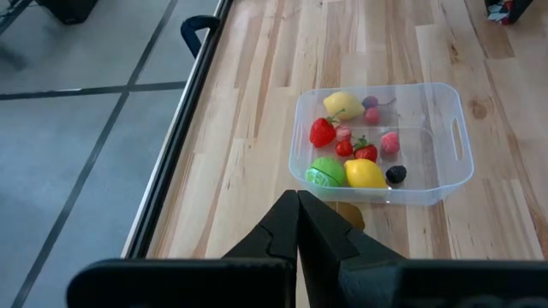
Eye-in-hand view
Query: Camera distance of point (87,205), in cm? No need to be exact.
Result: 153 centimetres or so.
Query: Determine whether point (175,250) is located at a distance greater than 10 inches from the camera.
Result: yes
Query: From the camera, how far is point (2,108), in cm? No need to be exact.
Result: About 218 centimetres from the camera.
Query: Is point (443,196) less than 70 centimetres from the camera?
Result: yes
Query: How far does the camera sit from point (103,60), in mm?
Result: It's roughly 2207 millimetres from the lens.
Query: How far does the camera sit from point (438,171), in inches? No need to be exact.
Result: Around 14 inches.
